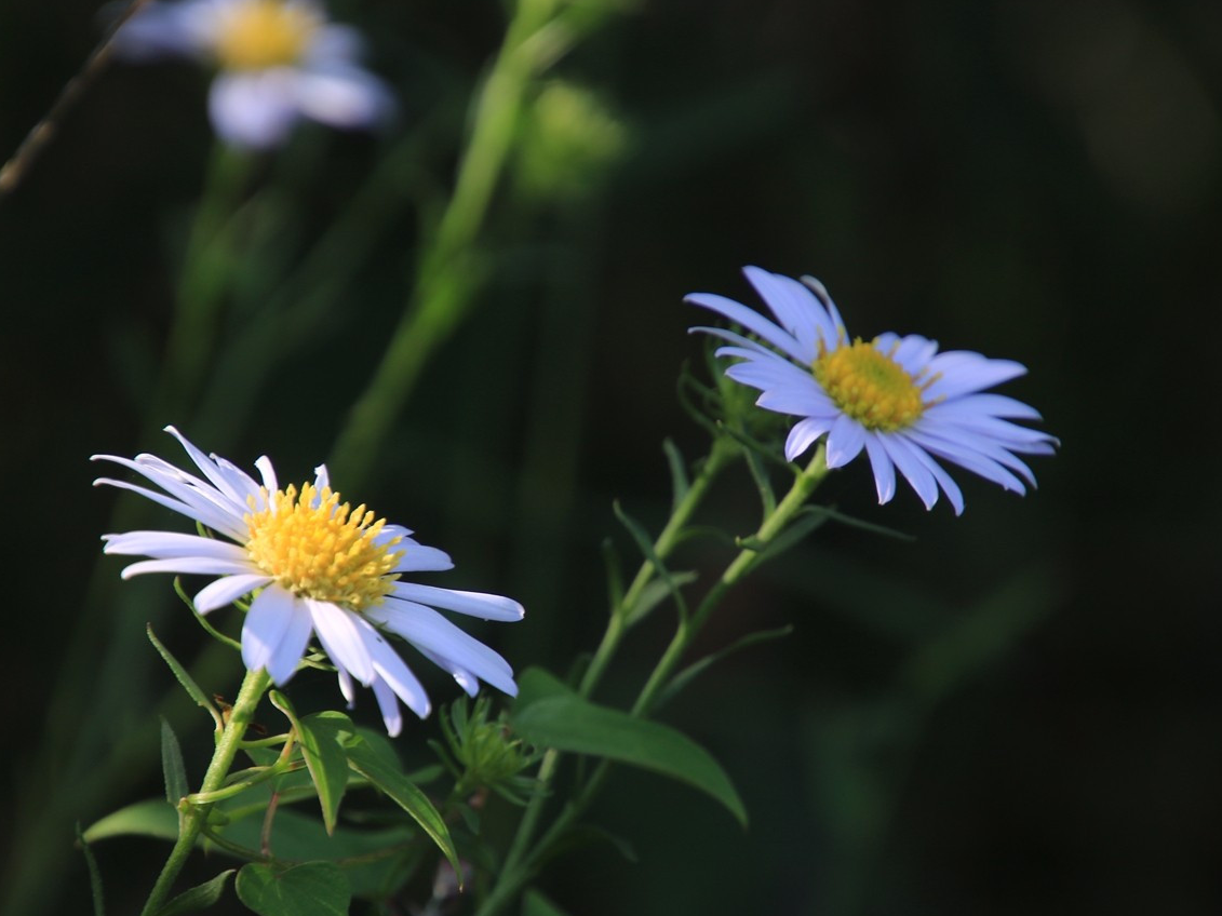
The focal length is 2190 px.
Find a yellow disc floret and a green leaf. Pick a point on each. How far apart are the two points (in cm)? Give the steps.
Yellow disc floret: at (322, 547), depth ≈ 14.3 cm
Green leaf: at (616, 737), depth ≈ 14.0 cm
Offset across the image ≈ 2.3 cm
Depth offset = 14.3 − 14.0 = 0.3 cm
Straight-line distance = √(offset across the image² + depth offset²) = √(2.3² + 0.3²) = 2.3 cm
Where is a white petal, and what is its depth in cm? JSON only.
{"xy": [442, 640], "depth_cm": 14.1}
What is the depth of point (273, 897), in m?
0.13
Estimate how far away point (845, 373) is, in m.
0.16
